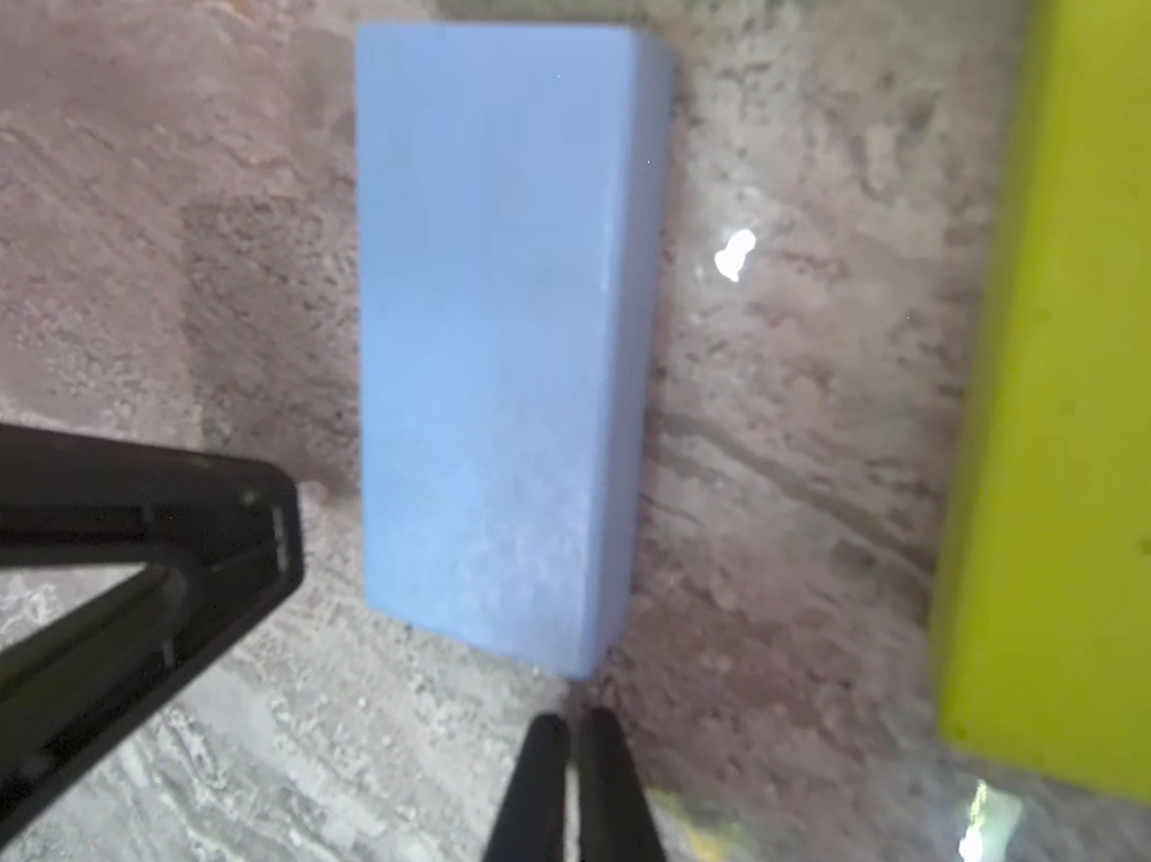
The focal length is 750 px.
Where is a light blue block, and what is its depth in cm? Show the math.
Location: (509, 117)
Edge pixels: (507, 656), (515, 26)
Apparent span = √((515 - 507)² + (656 - 26)²) = 630 px
Actual span ≈ 5.9 cm
Distance from the camera = focal length × actual span / apparent span = 750 × 5.9 / 630 = 7.0 cm
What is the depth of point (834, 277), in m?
0.074
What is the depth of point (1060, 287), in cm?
5.5
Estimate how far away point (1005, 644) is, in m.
0.061
